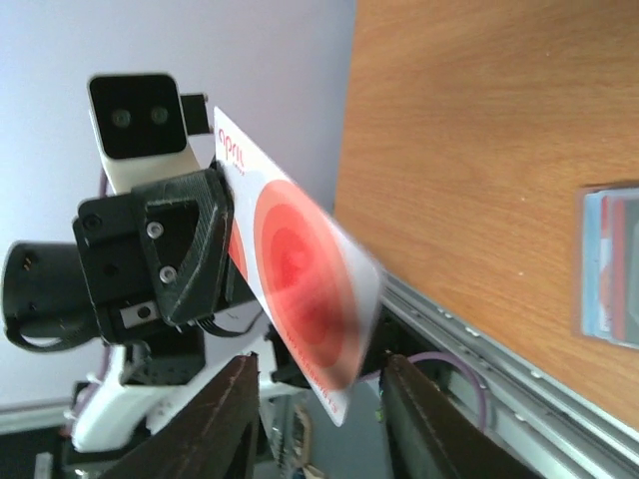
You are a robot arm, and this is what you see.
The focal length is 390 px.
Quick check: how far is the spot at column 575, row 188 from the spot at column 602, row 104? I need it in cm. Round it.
About 6 cm.

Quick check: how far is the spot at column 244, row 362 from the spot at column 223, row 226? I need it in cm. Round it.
About 6 cm.

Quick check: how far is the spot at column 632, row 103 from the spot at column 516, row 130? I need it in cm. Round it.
About 9 cm.

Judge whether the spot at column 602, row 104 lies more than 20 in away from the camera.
No.

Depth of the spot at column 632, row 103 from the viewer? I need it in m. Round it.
About 0.24 m.

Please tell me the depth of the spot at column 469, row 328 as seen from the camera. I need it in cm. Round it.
About 38 cm.

